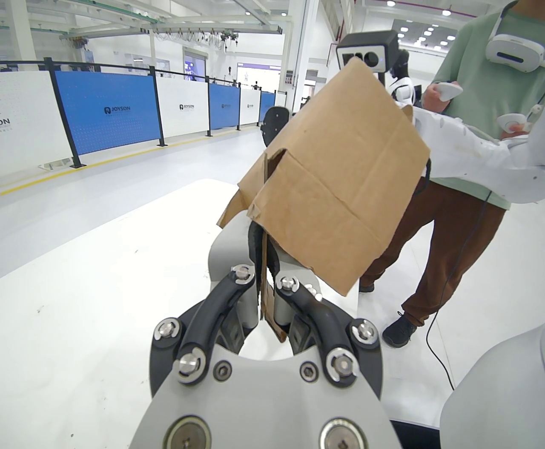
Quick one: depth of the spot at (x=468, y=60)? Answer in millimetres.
Around 565 millimetres.
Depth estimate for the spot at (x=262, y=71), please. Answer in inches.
The spot at (x=262, y=71) sits about 227.0 inches away.
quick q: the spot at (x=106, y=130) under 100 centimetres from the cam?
no
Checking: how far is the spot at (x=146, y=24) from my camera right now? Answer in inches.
It's 165.6 inches away.
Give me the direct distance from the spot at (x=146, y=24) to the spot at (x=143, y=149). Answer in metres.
About 3.661 metres apart.
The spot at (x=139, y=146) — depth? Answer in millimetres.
Depth: 3150 millimetres.
